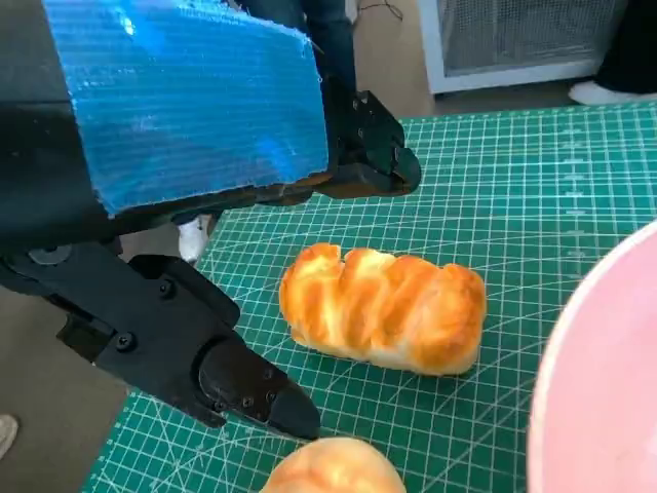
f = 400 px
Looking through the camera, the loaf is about 8 inches away.
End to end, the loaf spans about 4 inches.
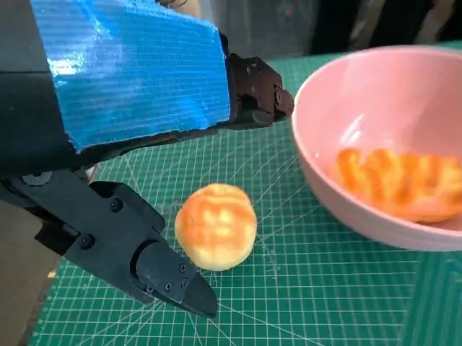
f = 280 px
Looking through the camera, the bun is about 9 inches away.
